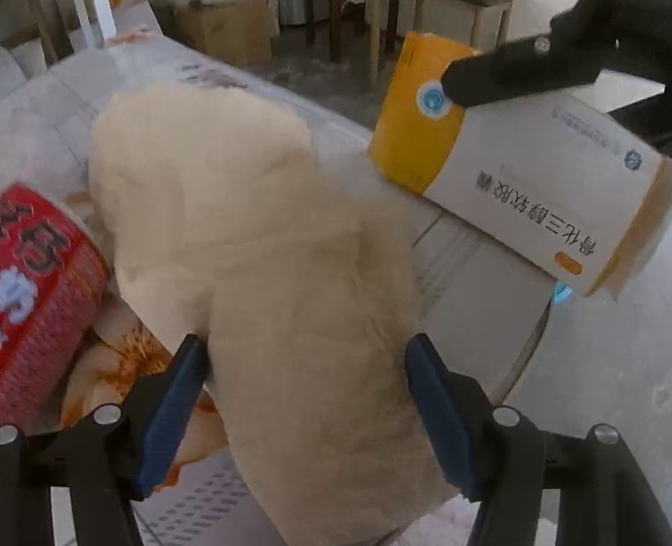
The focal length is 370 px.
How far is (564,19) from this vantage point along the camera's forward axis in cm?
6.4

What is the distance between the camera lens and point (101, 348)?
12.3 cm

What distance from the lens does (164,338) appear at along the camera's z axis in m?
0.120

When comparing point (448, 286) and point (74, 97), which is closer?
point (448, 286)

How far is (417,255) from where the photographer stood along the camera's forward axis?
0.500 ft

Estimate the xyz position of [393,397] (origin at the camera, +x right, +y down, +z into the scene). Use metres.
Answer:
(0.018, 0.038, 0.109)

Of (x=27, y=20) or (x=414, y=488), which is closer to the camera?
(x=414, y=488)

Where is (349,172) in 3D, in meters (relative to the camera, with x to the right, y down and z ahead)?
(0.007, -0.050, 0.181)

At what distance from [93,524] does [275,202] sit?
0.124 m

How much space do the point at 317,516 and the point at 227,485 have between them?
3.0cm

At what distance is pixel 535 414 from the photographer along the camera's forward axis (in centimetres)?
56.9

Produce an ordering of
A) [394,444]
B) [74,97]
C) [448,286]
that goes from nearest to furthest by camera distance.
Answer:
[394,444]
[448,286]
[74,97]

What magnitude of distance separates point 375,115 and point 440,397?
109.7 centimetres

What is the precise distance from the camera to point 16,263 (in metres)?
0.084

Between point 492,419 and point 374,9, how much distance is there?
1243mm

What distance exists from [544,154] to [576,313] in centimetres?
73.4

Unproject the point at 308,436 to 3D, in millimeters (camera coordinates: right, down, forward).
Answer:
(-7, 47, 100)

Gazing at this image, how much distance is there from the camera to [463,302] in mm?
140

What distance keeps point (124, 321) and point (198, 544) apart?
8.9cm

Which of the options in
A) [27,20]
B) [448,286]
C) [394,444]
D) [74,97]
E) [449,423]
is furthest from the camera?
[27,20]

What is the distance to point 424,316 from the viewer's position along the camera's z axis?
13.6 centimetres

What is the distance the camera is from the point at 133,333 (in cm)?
12.8

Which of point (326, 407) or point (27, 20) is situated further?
point (27, 20)
